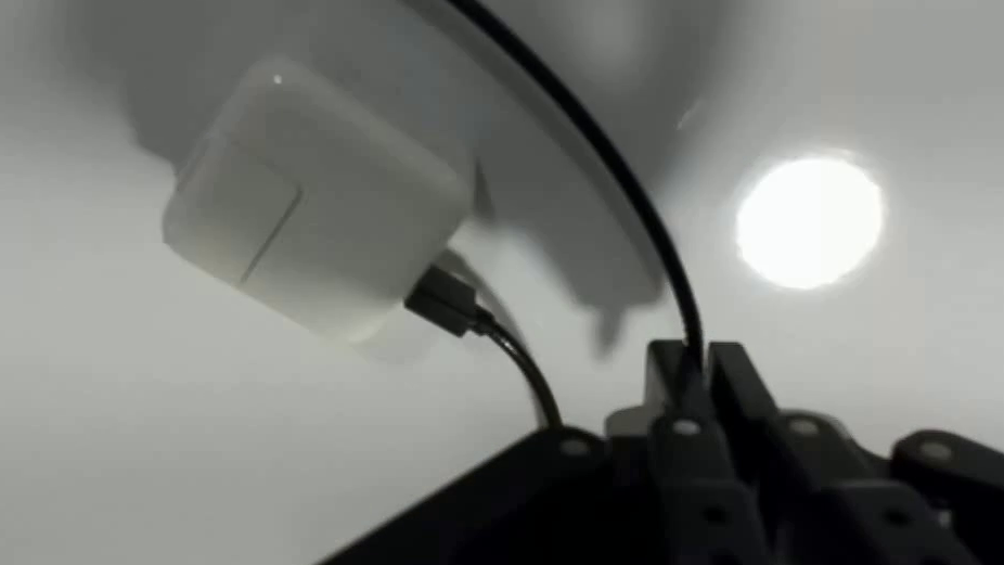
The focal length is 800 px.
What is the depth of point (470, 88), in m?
0.165
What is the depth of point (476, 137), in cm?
17.0
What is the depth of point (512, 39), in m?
0.159
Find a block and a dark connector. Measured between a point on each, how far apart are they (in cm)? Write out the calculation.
Block: at (323, 207), depth: about 14.3 cm
Dark connector: at (446, 300), depth: about 17.5 cm
Difference in the image plane: about 2.4 cm
Depth difference = 17.5 - 14.3 = 3.2 cm
Straight-line distance = sqrt(difference in the image plane^2 + depth difference^2) = sqrt(2.4^2 + 3.2^2) = 4.0 cm
